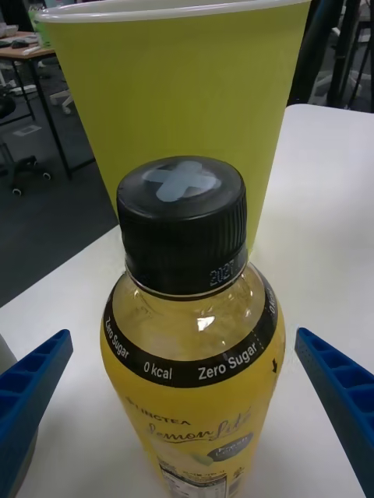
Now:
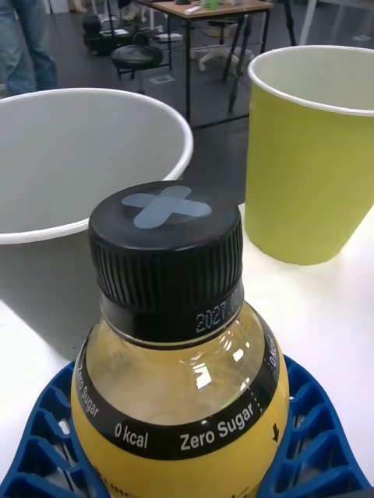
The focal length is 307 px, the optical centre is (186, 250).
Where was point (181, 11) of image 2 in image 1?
[19, 53]
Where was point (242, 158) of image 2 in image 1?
hidden
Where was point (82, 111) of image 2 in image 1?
out of view
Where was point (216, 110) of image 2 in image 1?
hidden
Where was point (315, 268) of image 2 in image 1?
hidden
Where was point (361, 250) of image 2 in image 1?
[274, 232]
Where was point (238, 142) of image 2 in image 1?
hidden
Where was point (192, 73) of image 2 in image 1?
[58, 118]
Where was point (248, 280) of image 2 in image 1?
hidden
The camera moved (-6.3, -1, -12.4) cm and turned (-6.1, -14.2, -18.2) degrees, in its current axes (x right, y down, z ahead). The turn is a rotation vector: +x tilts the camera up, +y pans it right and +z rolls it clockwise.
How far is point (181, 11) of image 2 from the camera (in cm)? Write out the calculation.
Same point in image 1: (19, 53)
Lens distortion: too large to triangulate
Depth ≈ 164.9 cm
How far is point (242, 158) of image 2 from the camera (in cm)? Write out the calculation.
Same point in image 1: hidden, so can't triangulate
Depth ≈ 194.1 cm
